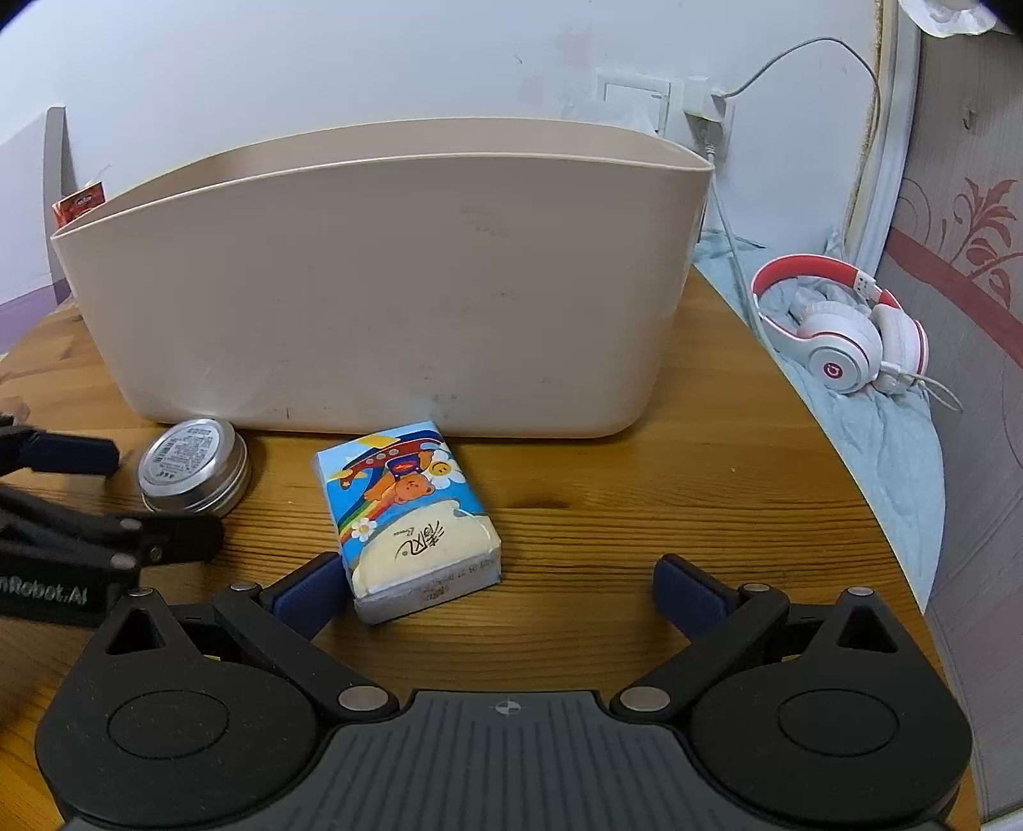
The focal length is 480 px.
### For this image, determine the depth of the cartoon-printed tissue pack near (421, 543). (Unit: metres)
~0.139m.

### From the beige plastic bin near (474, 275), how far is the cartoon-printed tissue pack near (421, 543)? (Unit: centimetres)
~8.2cm.

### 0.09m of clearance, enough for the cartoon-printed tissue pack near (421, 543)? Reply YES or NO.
YES.

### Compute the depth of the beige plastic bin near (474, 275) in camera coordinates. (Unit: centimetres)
~13.8cm.

